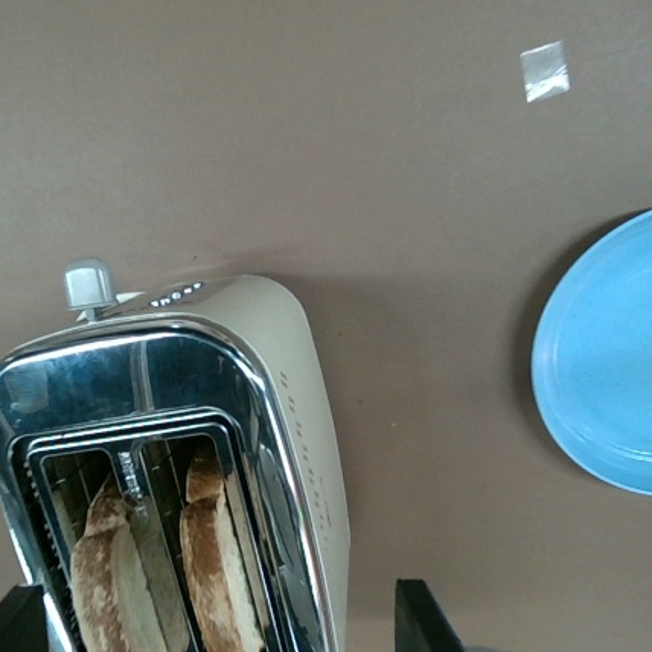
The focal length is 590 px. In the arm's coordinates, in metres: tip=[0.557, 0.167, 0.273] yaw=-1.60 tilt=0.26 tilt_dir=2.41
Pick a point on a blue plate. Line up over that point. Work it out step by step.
Blue plate: at (639, 354)
Going straight down, the gripper lands at: (281, 439)
Error right in the image ~ 0.219 m
Error up in the image ~ 0.002 m
Image right, in the arm's axes = (cos(yaw), sin(yaw)) = (cos(-1.60), sin(-1.60)) = (-0.029, -1.000)
Image up, in the arm's axes = (-sin(yaw), cos(yaw)) = (1.000, -0.029)
Move = error right * image right + error up * image up = 0.219 * (-0.029, -1.000) + 0.002 * (1.000, -0.029) = (-0.004, -0.219) m
Goal = tip + move = (0.557, 0.167) + (-0.004, -0.219) = (0.553, -0.052) m
Length of the move = sqrt((-0.004)**2 + (-0.219)**2) = 0.219 m
Lined up before the move (within 0.02 m)? 0.219 >= 0.02, so no
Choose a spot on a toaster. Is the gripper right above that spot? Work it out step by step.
Toaster: at (163, 372)
Going straight down, the gripper lands at: (281, 439)
Error right in the image ~ -0.051 m
Error up in the image ~ 0.033 m
Image right, in the arm's axes = (cos(yaw), sin(yaw)) = (cos(-1.60), sin(-1.60)) = (-0.029, -1.000)
Image up, in the arm's axes = (-sin(yaw), cos(yaw)) = (1.000, -0.029)
Move = error right * image right + error up * image up = -0.051 * (-0.029, -1.000) + 0.033 * (1.000, -0.029) = (0.034, 0.050) m
Goal = tip + move = (0.557, 0.167) + (0.034, 0.050) = (0.591, 0.217) m
Length of the move = sqrt(0.034**2 + 0.050**2) = 0.060 m
Lined up (within 0.02 m)? 0.060 >= 0.02, so no
